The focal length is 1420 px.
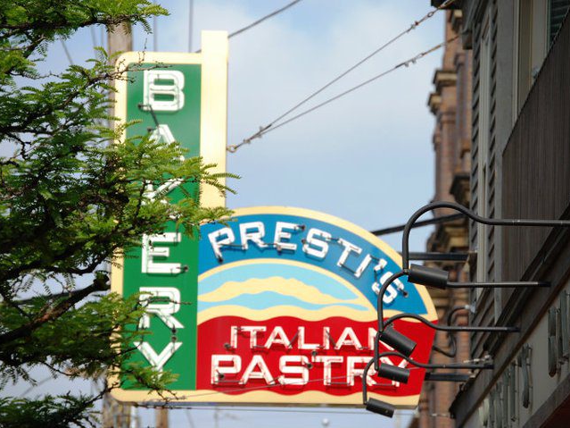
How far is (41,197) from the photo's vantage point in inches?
403

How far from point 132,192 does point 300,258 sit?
8358 millimetres

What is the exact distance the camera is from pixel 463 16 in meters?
18.4

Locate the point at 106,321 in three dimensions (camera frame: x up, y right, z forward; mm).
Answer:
(-951, -1585, 12568)

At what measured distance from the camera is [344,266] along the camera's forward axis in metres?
19.2

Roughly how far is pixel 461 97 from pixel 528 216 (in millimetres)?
29692

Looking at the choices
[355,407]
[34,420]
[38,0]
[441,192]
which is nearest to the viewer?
[38,0]

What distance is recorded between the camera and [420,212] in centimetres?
1008

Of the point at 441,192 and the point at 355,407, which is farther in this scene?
the point at 441,192

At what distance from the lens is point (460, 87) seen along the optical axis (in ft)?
134

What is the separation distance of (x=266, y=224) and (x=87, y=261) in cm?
794

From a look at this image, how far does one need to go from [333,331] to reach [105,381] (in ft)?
20.9

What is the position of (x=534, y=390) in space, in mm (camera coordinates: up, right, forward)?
(-1414, 2010, 11404)

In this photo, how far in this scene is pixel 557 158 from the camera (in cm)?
1044

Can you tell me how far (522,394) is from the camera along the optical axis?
11873 mm

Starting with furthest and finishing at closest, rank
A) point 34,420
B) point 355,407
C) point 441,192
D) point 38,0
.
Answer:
point 441,192
point 355,407
point 34,420
point 38,0

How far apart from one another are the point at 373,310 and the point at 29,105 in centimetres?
942

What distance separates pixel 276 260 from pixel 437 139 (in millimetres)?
27788

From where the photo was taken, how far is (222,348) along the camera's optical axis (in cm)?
1885

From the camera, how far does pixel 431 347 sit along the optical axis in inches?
750

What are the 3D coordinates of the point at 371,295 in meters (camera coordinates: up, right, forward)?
(-1.10, 1.17, 19.12)

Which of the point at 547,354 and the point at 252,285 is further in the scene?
the point at 252,285

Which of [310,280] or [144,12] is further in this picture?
[310,280]
